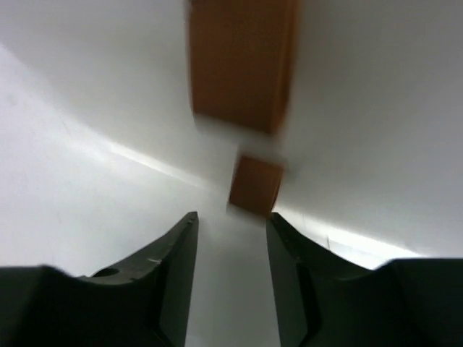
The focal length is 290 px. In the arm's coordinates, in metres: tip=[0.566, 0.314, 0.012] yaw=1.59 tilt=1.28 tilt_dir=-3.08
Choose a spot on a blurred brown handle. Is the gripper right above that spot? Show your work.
Blurred brown handle: at (255, 184)
Where the gripper would land: (236, 228)
Offset right in the picture ≈ 0.014 m
Offset up in the picture ≈ 0.013 m
Picture right, in the arm's axes = (cos(yaw), sin(yaw)) = (cos(1.59), sin(1.59)) = (-0.019, 1.000)
Picture up, in the arm's axes = (-sin(yaw), cos(yaw)) = (-1.000, -0.019)
Move = offset right × picture right + offset up × picture up = 0.014 × (-0.019, 1.000) + 0.013 × (-1.000, -0.019) = (-0.013, 0.014) m
New position = tip + move = (0.566, 0.314) + (-0.013, 0.014) = (0.553, 0.328) m
Distance to move = √((-0.013)² + 0.014²) = 0.019 m
Lined up (within 0.02 m)? 0.019 < 0.02, so yes
